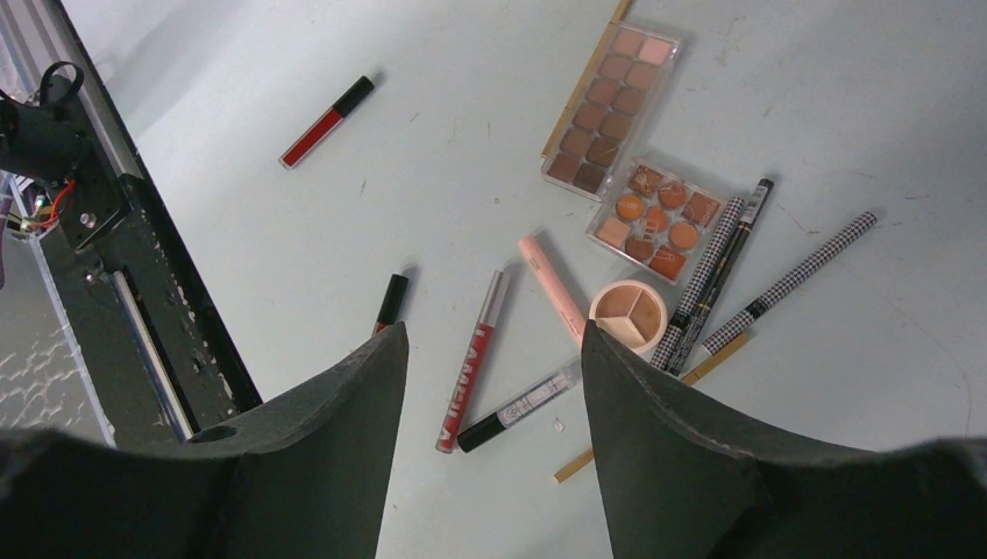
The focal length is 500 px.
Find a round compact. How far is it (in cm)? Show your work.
Pixel: (629, 311)
Opposite edges: (602, 291), (662, 333)
Size in the image = sqrt((662 - 602)**2 + (333 - 291)**2) = 73 px
Actual size ~ 4.6 cm
Distance = focal length * actual size / size in the image = 500 * 4.6 / 73 = 31.5 cm
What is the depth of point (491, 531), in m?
0.338
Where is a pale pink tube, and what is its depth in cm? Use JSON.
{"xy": [539, 262], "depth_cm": 35.1}
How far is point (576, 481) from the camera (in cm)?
32.9
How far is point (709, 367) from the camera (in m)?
0.316
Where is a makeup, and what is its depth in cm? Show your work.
Pixel: (484, 326)
Opposite edges: (441, 451), (503, 273)
Size in the image = sqrt((503 - 441)**2 + (451 - 273)**2) = 188 px
Actual size ~ 13.1 cm
Distance = focal length * actual size / size in the image = 500 * 13.1 / 188 = 34.8 cm
